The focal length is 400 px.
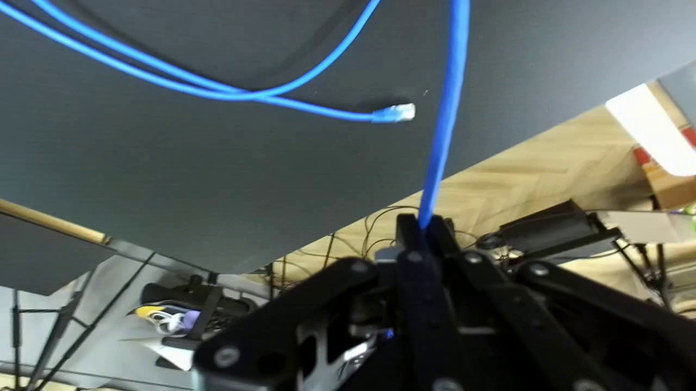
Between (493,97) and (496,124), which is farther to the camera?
(496,124)

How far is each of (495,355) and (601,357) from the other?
3.8cm

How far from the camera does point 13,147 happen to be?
451 millimetres

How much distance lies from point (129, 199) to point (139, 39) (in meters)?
0.271

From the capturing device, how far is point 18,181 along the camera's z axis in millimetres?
507

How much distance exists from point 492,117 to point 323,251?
1.726m

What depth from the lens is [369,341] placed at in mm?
124

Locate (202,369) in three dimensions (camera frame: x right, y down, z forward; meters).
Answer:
(-0.029, 0.034, 0.079)

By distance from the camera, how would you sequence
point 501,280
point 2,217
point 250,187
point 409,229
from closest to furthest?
point 501,280 → point 409,229 → point 250,187 → point 2,217

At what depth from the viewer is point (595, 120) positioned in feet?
4.588

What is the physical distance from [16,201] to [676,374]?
69.8 centimetres

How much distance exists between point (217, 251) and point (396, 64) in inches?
18.05

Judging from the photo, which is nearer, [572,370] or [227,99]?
[572,370]

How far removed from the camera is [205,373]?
7.8 centimetres

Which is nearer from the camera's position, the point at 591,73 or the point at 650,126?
the point at 591,73

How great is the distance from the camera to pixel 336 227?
602 mm

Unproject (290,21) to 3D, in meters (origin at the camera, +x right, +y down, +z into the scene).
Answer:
(-0.048, -0.142, 0.322)

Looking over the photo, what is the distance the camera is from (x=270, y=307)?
101 millimetres

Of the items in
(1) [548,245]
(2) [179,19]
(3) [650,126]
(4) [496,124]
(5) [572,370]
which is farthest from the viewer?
(1) [548,245]

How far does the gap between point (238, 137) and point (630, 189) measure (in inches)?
72.21

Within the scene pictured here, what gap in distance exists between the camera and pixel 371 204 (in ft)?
1.792

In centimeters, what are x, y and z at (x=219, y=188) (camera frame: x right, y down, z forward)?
(-17.0, -1.1, 51.9)

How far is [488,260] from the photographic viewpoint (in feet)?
0.419
